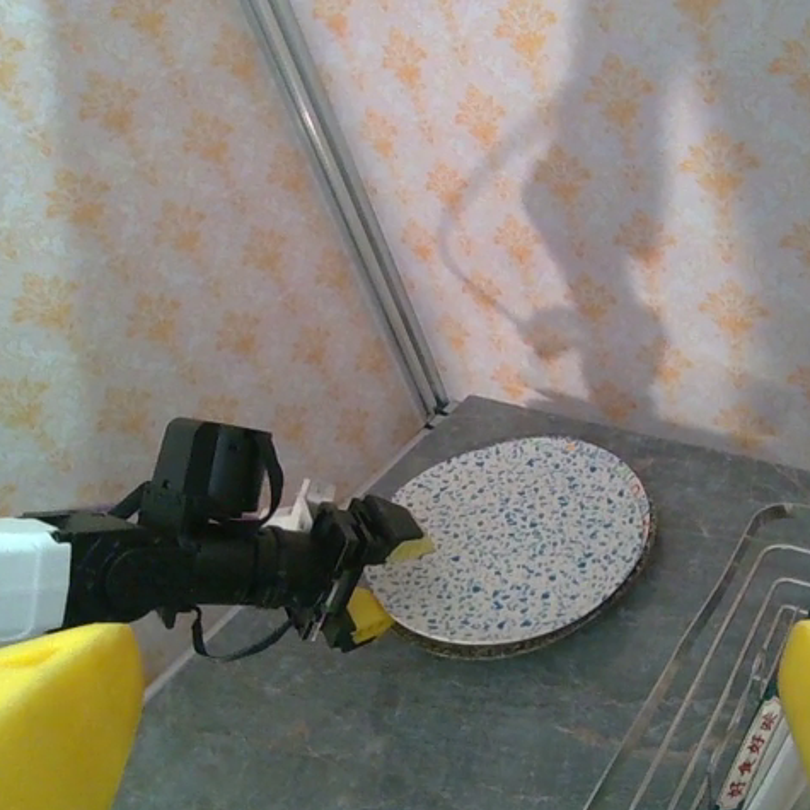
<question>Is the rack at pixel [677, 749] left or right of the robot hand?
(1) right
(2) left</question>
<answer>1</answer>
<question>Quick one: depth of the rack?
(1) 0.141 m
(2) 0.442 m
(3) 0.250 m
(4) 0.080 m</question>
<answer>2</answer>
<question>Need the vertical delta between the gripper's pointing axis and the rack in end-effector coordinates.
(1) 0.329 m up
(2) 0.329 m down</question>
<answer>2</answer>
